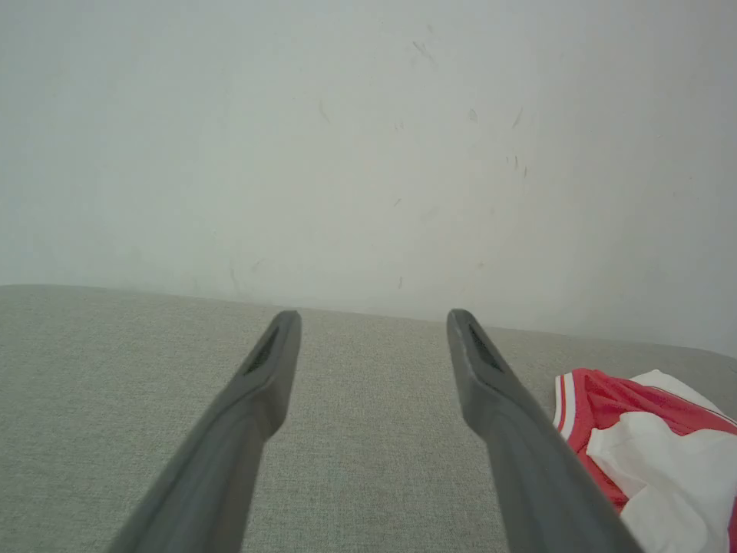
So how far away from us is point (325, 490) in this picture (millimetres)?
235 mm
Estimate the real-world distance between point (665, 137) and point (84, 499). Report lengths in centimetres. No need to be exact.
75 cm
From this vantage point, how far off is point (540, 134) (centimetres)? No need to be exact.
52 cm
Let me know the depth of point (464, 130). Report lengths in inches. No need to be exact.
20 in
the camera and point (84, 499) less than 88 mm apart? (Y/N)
N
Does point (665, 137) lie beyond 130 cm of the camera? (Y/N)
N
